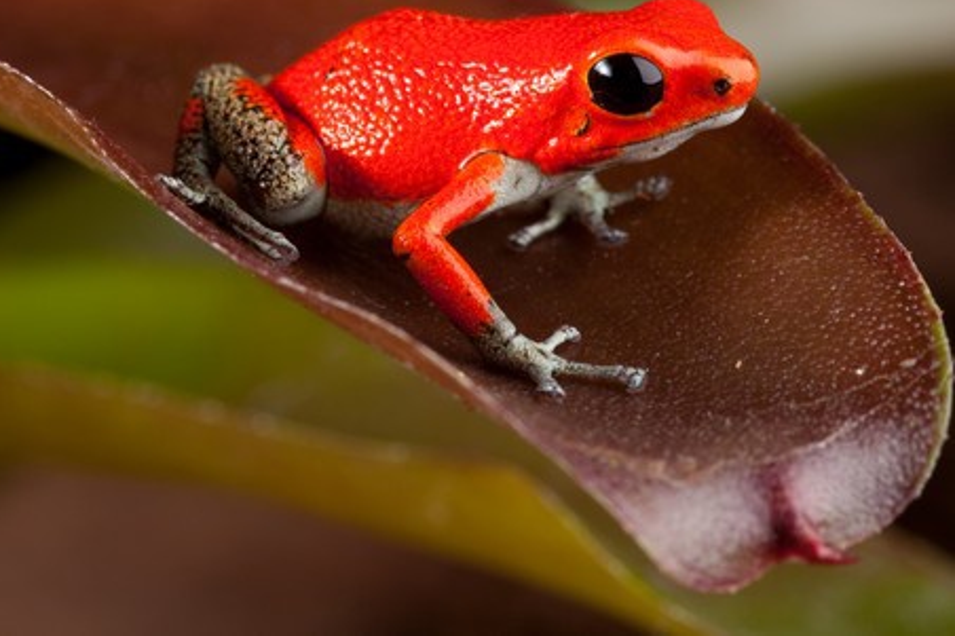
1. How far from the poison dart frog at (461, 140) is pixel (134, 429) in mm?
~20 mm
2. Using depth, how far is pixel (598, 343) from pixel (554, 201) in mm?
~11 mm
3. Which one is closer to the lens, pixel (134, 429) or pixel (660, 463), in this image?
pixel (660, 463)
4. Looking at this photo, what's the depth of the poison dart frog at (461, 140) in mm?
~92 mm
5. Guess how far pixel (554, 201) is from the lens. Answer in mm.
~91 mm
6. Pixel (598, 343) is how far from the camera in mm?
~81 mm
